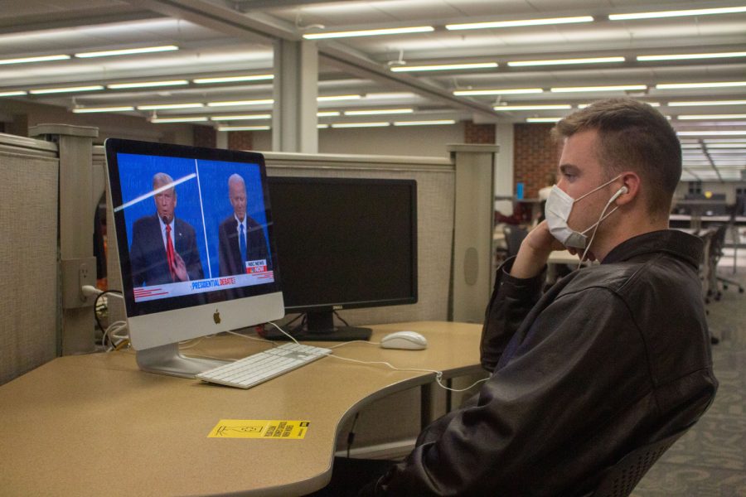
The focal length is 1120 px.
The monitor stand at (322, 330) and the white face mask at (563, 213) sit about 0.76 meters from each other.
The imac computer at (191, 247) appears at a camera distance of 2.18 meters.
The white face mask at (563, 213) has a depth from the camera of 2.00 meters.
